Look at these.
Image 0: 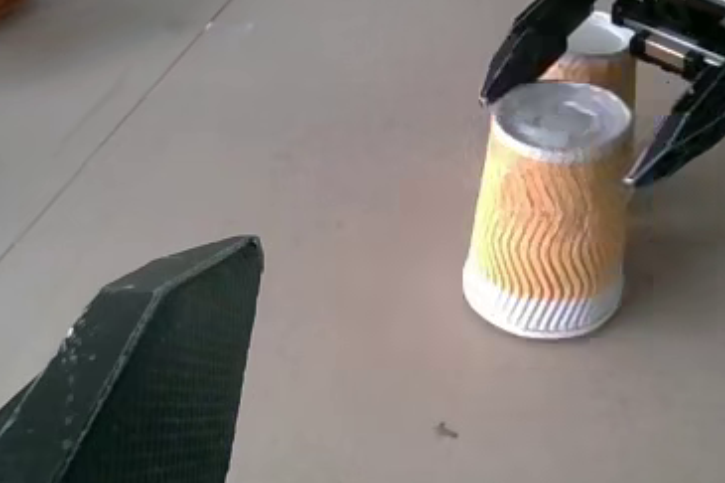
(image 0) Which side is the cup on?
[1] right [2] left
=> [1]
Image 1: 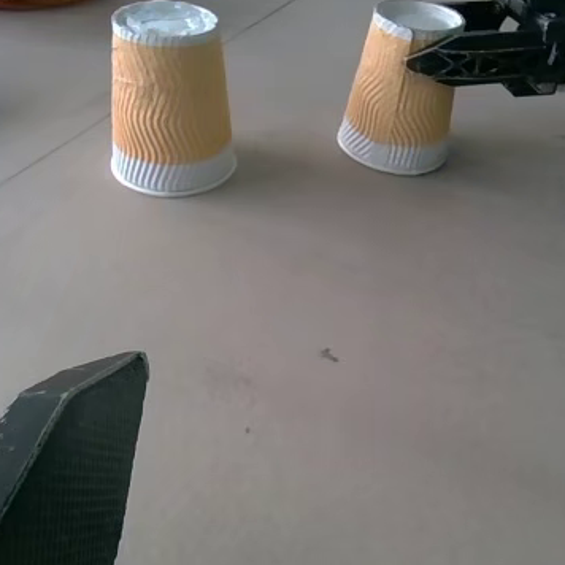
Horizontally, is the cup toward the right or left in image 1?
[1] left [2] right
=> [1]
